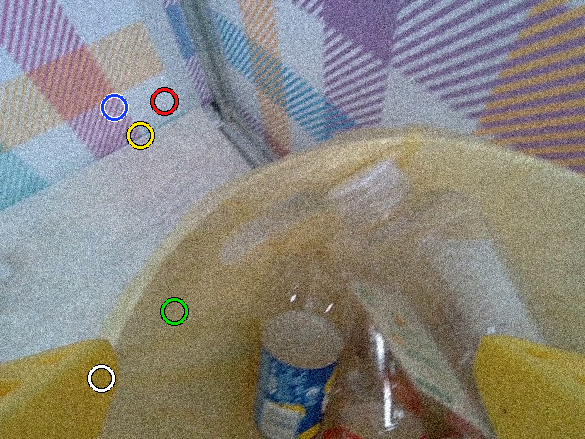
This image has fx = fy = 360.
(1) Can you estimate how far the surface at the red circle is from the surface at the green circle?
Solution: About 0.556 m apart.
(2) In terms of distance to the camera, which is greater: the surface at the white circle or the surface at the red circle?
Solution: The surface at the red circle is farther.
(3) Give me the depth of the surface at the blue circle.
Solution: Depth: 0.590 m.
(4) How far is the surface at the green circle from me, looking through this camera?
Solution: Around 0.172 m.
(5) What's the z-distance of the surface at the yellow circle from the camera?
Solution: Around 0.652 m.
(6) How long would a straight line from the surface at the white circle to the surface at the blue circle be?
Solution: My estimate is 0.602 m.
